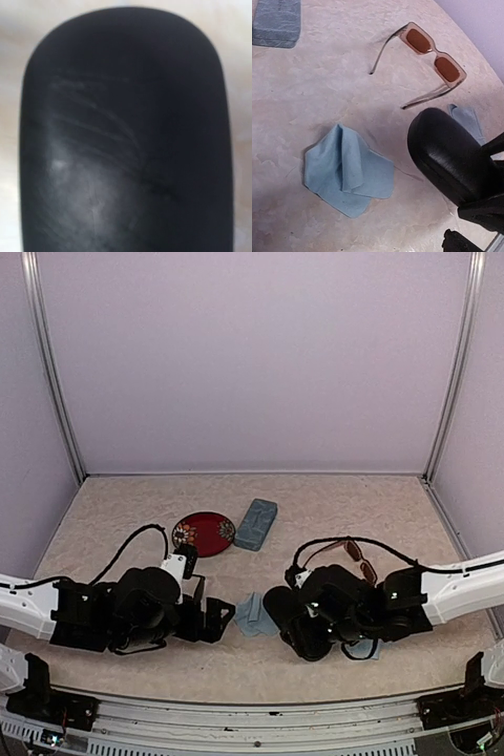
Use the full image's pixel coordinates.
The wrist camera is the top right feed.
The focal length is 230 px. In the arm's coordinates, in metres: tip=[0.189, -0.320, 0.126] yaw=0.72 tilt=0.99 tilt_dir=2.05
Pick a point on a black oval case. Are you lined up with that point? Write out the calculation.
Black oval case: pixel (450, 156)
Spot straight below the gripper: (303, 248)
Offset right in the image ≈ 0.096 m
Offset up in the image ≈ 0.065 m
Image right, in the arm's axes = (cos(yaw), sin(yaw)) = (cos(0.72), sin(0.72)) = (0.752, 0.659)
Image up, in the arm's axes = (-sin(yaw), cos(yaw)) = (-0.659, 0.752)
Move = offset right · image right + offset up · image up = 0.096 · (0.752, 0.659) + 0.065 · (-0.659, 0.752) = (0.029, 0.112) m
Goal = tip + move = (0.189, -0.320) + (0.029, 0.112) = (0.218, -0.208) m
Length of the move = √(0.029² + 0.112²) = 0.116 m
Lined up (within 0.02 m)? 0.116 ≥ 0.02, so no
